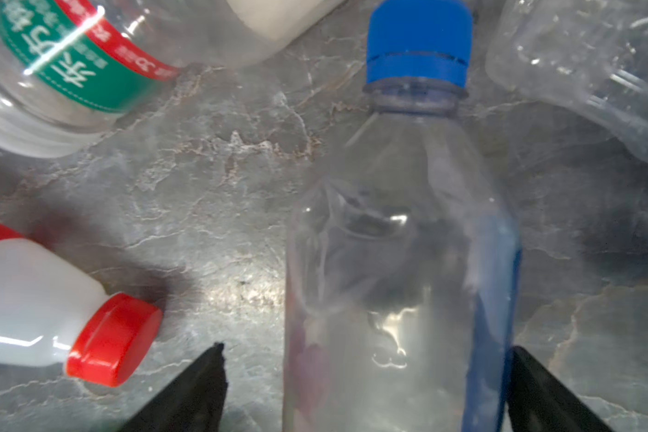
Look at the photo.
**Say whether the white red-capped bottle near (3,304) is left of the gripper. (yes/no)**
Yes.

**how far forward along the gripper's axis is the white red-capped bottle near (3,304) relative to the finger tips
Roughly is fine. Tell me briefly.**
2 centimetres from the fingertips.

